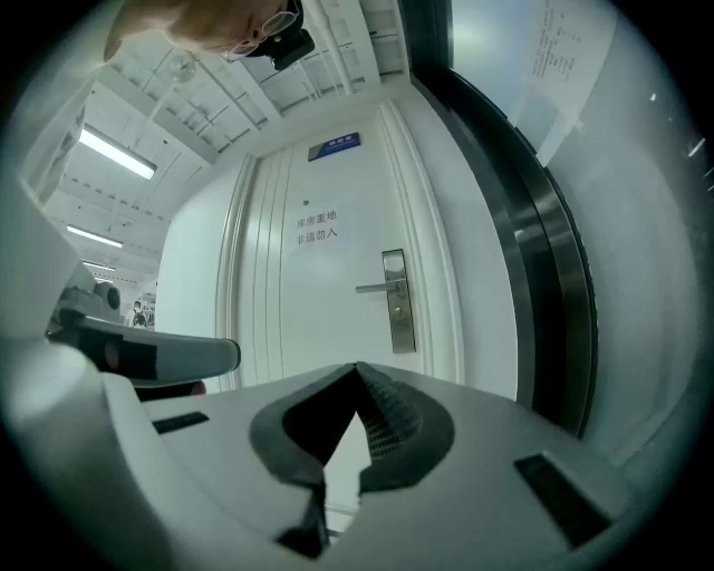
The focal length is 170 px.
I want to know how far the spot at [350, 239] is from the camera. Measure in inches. 24.0 inches
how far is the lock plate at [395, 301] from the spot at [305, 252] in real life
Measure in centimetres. 40.2 centimetres
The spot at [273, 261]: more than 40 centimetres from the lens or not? yes
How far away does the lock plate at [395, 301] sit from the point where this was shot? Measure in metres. 0.514 metres
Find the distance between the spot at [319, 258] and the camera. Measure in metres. 0.633 metres
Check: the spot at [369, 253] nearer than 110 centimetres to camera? yes
